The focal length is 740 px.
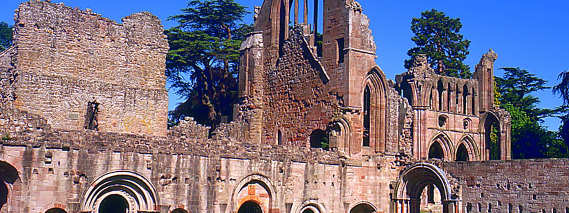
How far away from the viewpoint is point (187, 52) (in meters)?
35.7

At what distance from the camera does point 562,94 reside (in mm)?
37594

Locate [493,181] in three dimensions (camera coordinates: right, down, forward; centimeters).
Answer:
(675, 242, 2397)

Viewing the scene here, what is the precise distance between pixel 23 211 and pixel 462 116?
1132 inches

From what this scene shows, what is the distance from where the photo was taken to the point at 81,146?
60.5 feet

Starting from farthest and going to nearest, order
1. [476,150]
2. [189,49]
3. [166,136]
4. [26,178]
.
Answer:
[476,150]
[189,49]
[166,136]
[26,178]

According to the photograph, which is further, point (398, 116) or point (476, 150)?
point (476, 150)

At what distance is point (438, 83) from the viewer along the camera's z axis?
40.2 m

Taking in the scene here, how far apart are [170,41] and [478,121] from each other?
1795 centimetres

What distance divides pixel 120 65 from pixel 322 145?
784 cm

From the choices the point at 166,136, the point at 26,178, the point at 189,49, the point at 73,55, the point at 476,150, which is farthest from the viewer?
the point at 476,150

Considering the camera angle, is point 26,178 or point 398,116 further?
point 398,116

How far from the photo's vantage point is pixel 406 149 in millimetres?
26953

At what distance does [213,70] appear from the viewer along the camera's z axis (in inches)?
1436

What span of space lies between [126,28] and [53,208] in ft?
31.8

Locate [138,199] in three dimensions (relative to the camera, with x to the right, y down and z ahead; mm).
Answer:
(-3903, 2470, 19734)

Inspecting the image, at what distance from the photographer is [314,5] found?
104ft

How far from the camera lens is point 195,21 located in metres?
37.4

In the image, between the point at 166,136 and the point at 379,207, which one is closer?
the point at 166,136

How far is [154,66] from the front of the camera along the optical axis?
1057 inches

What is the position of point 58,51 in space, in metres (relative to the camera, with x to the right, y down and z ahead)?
(-7.53, -1.83, 24.67)

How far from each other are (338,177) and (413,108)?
15009mm

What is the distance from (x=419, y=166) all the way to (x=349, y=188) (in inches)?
101
